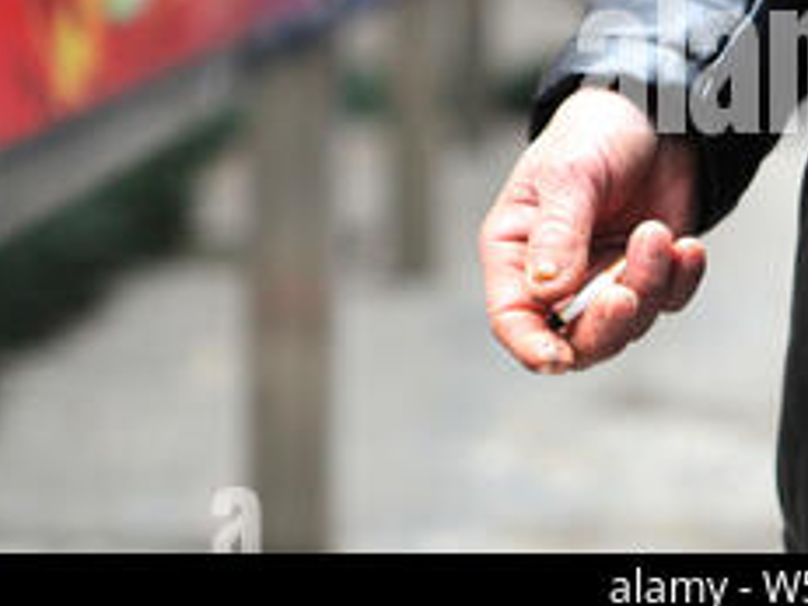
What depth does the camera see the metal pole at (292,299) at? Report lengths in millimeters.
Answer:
About 3717 mm.
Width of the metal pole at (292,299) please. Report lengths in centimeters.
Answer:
About 8.5 cm.
